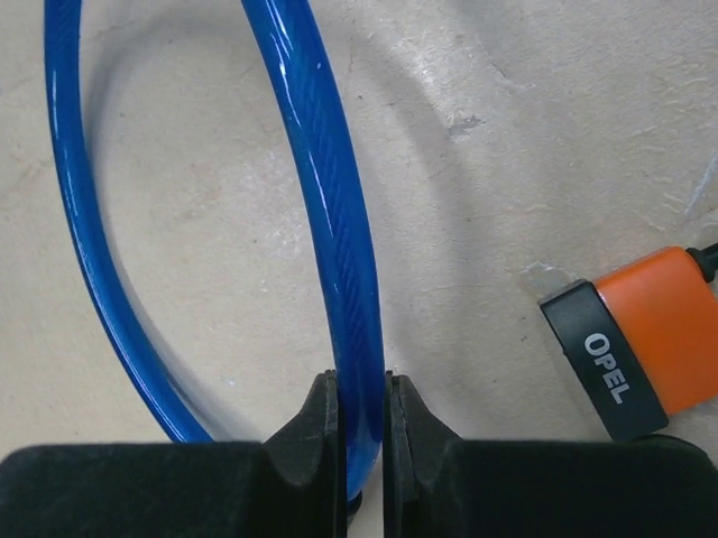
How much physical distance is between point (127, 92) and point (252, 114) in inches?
2.54

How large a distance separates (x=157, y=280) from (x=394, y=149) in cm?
11.9

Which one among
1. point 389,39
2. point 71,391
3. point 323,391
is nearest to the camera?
point 323,391

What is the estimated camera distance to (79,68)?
0.222 meters

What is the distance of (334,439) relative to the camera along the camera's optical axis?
9.3 centimetres

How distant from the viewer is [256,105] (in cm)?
19.1

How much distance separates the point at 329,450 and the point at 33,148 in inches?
9.12

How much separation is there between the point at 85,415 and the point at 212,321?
9.2cm

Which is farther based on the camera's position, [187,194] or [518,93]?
[187,194]

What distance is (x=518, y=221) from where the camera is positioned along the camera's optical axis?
0.525 ft

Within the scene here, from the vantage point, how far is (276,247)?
0.633 ft

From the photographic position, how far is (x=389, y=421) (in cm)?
10.4

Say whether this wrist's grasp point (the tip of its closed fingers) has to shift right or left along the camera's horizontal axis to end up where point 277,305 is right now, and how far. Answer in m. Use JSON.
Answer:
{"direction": "left", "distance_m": 0.035}

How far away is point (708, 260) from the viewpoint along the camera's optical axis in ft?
0.430

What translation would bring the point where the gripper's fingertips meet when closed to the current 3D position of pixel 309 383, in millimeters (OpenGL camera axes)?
(-22, -8, -47)

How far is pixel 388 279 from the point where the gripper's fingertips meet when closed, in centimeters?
4.7

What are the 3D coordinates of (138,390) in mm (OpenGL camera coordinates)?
(-94, -52, -210)

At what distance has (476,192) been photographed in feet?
0.538

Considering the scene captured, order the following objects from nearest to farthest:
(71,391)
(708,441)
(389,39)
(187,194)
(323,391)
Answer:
(323,391) → (708,441) → (389,39) → (187,194) → (71,391)

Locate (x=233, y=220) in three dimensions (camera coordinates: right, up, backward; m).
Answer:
(-0.050, 0.020, -0.199)

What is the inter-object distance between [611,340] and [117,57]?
0.731 ft

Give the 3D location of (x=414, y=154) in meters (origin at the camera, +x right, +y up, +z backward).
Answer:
(0.020, 0.040, -0.170)

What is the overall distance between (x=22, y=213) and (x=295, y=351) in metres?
0.160

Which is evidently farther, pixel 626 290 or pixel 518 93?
pixel 518 93

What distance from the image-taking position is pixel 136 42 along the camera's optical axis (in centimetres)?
21.0

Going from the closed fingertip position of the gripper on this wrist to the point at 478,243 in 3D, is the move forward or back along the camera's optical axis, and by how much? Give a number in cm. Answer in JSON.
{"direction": "forward", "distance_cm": 1.9}
